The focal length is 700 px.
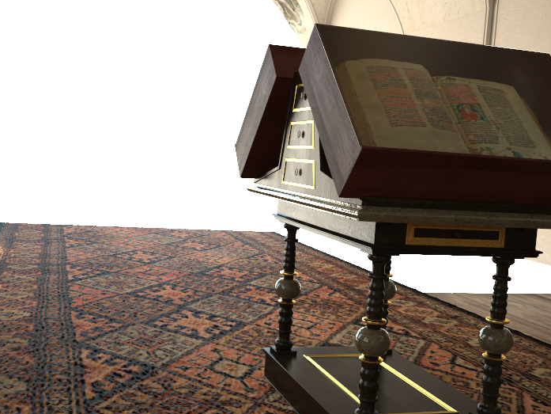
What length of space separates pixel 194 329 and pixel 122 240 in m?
4.95

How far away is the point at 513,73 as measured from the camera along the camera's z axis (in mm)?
3284

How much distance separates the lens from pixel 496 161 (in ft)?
9.15

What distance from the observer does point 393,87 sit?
2.94 meters

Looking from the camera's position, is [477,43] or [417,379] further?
[477,43]

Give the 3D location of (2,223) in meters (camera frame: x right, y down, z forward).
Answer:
(-4.28, 0.26, 10.91)

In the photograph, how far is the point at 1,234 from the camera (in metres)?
9.66

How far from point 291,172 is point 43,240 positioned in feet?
21.8

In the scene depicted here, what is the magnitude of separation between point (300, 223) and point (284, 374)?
0.87m

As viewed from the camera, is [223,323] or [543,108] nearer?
[543,108]

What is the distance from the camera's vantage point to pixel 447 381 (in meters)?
4.46

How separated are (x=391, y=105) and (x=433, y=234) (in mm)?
603

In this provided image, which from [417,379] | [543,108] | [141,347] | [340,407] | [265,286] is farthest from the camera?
[265,286]

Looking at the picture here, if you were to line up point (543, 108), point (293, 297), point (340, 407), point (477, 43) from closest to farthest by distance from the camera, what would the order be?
point (543, 108), point (340, 407), point (293, 297), point (477, 43)

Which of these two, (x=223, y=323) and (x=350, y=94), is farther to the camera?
(x=223, y=323)

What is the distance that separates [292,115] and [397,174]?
106cm

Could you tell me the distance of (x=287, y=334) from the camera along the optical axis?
165 inches

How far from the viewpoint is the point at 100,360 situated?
438cm

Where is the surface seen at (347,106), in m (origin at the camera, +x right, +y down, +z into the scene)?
(0.28, -0.39, 2.77)

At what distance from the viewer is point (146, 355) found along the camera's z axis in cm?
452

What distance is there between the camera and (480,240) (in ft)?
10.2

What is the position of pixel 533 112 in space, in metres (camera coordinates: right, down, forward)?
(1.13, -0.42, 3.10)

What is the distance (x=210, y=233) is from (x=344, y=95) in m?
8.93
